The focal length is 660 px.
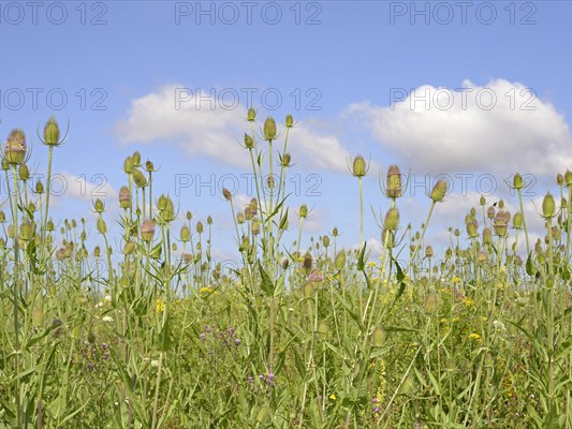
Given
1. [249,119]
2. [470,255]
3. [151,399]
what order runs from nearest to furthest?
[151,399] → [249,119] → [470,255]

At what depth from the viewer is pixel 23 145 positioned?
9.12 ft

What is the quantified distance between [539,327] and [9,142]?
2483mm

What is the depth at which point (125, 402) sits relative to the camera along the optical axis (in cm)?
310

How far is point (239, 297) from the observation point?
4993 mm

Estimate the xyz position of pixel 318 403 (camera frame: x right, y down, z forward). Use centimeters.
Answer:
(14, 83, 292)

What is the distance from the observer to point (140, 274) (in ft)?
9.95

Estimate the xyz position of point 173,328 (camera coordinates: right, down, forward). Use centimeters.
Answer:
(-96, 98, 566)

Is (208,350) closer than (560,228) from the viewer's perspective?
No

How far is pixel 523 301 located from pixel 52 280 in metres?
2.83

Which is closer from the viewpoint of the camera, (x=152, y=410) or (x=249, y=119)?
(x=152, y=410)

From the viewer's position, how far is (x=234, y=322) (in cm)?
427

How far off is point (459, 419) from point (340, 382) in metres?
1.31

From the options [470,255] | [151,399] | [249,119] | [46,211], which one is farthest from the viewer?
[470,255]

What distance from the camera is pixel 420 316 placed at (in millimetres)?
4285

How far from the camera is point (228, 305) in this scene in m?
4.29

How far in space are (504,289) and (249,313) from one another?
179 centimetres

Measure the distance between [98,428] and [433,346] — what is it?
5.87 feet

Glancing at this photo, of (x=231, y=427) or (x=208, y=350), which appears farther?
(x=208, y=350)

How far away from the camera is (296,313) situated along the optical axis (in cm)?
520

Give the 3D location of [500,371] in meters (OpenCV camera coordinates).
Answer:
(1.36, 1.00, 4.23)

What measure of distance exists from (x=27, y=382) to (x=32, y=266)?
496 millimetres

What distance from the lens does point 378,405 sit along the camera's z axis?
11.2 feet
